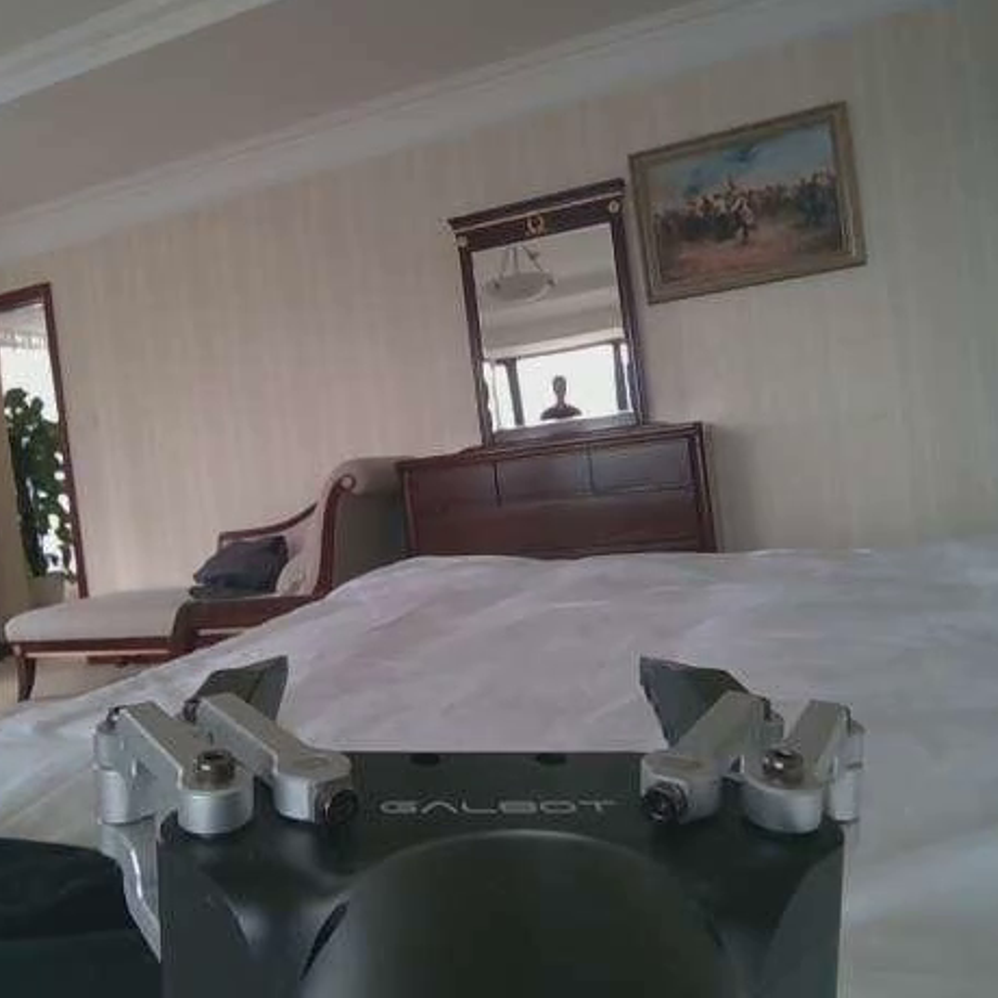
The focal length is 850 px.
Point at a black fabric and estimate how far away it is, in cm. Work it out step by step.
Location: (246, 569)
Opposite edges: (196, 572), (284, 563)
Span in pixels = √((284 − 196)² + (572 − 563)²) = 88 px
True span ≈ 39.4 cm
Distance = focal length × true span / span in pixels = 850 × 39.4 / 88 = 380.6 cm
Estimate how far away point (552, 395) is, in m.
3.59
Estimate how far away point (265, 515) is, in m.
4.19
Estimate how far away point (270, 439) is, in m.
4.16
